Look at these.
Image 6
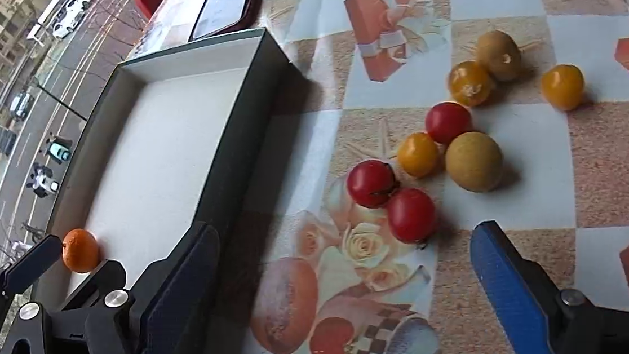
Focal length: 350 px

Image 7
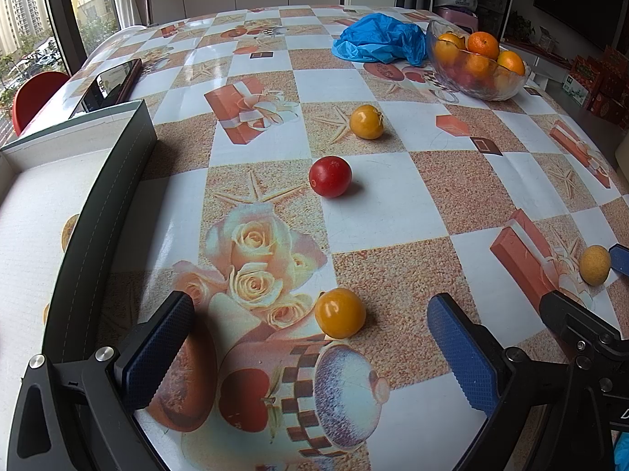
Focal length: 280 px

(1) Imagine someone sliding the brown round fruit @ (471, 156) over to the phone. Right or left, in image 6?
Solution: left
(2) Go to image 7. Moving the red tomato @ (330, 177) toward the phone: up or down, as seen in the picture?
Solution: up
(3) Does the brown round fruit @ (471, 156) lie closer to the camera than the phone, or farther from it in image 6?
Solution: closer
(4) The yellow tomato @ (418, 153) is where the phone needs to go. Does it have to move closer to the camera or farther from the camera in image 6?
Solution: closer
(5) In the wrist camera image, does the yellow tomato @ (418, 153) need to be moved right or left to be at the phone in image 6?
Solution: left
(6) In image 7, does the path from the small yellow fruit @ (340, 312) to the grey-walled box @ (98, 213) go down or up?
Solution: up
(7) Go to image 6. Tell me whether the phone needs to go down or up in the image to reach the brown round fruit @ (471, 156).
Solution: down
